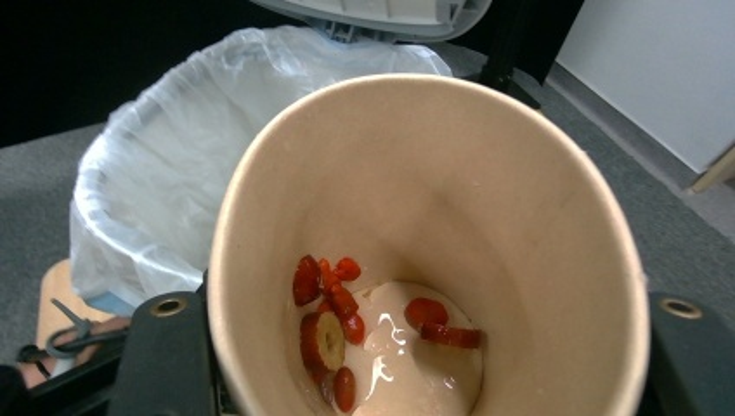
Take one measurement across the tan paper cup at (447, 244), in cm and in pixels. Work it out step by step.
True size: about 7.5 cm
Opposite edges: (215, 243), (633, 246)
Apparent size = sqrt((633 - 215)^2 + (246 - 243)^2) = 418 px
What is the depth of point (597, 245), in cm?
7.3
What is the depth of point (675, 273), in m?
1.114
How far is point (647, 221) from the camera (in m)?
1.225
